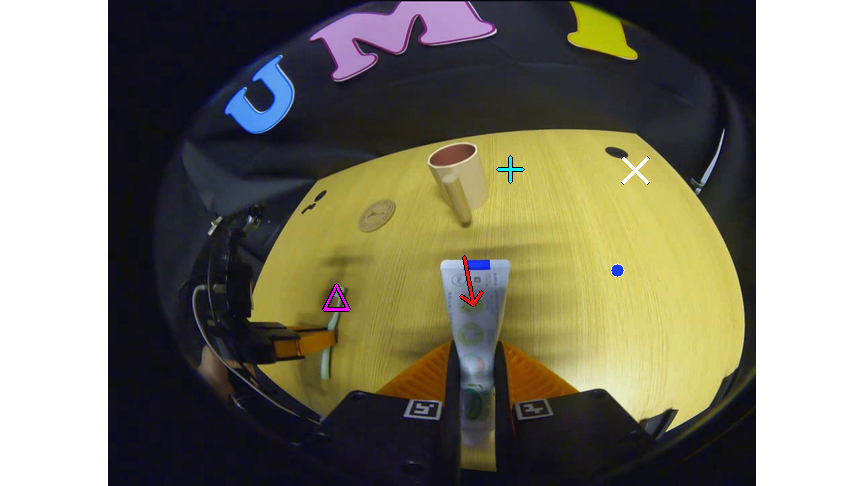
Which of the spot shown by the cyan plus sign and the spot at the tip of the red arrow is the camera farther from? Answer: the spot shown by the cyan plus sign
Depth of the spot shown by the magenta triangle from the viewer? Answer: about 34.7 cm
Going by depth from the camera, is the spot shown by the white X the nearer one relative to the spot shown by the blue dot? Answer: no
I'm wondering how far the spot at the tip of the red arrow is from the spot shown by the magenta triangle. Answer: about 31.2 cm
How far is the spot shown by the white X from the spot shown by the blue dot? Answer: about 28.0 cm
